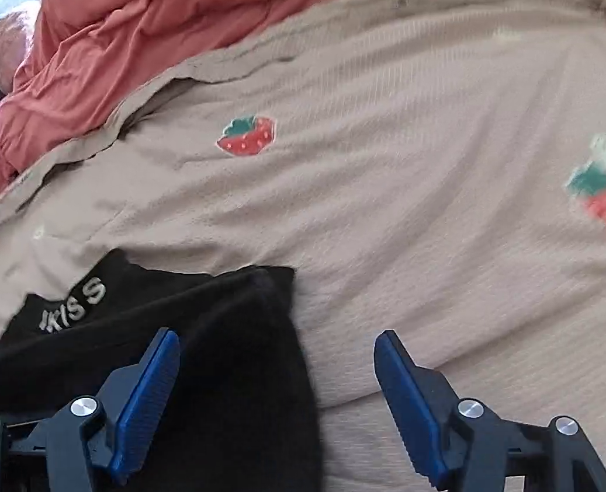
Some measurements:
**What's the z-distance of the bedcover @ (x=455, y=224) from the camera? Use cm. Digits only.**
19.2

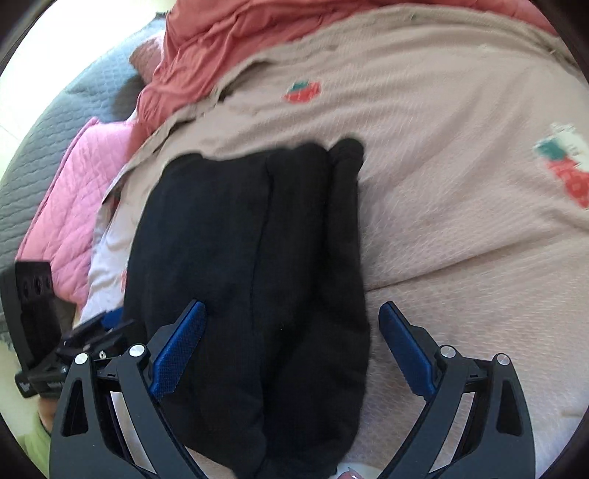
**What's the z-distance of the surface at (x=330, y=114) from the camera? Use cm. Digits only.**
19.6

